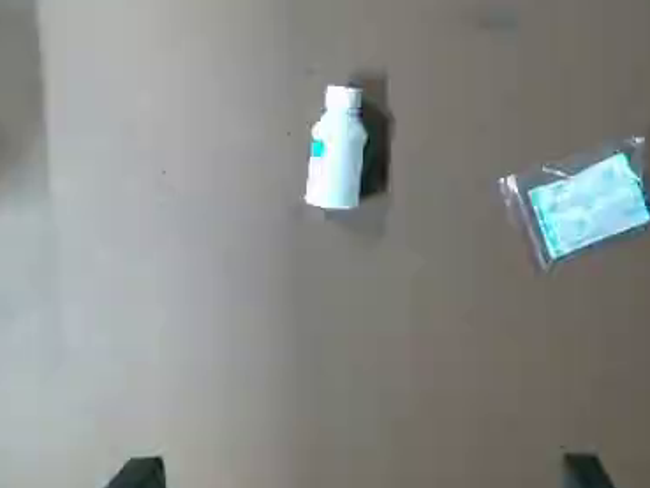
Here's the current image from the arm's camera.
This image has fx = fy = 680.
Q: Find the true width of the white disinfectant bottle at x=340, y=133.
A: Around 0.041 m across.
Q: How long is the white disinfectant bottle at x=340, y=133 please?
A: I'd guess 0.100 m.
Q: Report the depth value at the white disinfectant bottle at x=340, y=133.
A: Close to 0.549 m.
